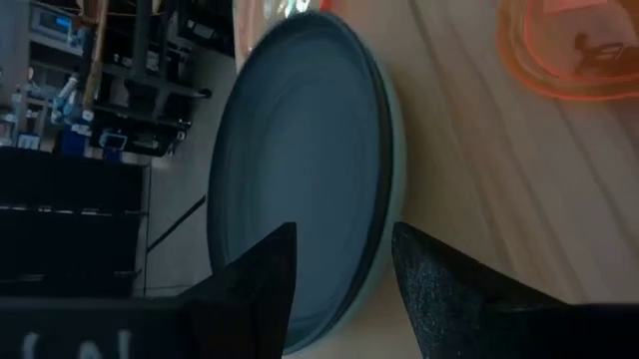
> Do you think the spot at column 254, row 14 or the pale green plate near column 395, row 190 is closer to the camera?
the pale green plate near column 395, row 190
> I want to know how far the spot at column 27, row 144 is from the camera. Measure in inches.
roughly 165.0in
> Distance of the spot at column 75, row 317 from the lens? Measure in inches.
roughly 1.3in
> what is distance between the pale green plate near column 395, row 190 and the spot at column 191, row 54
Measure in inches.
roughly 168.9in
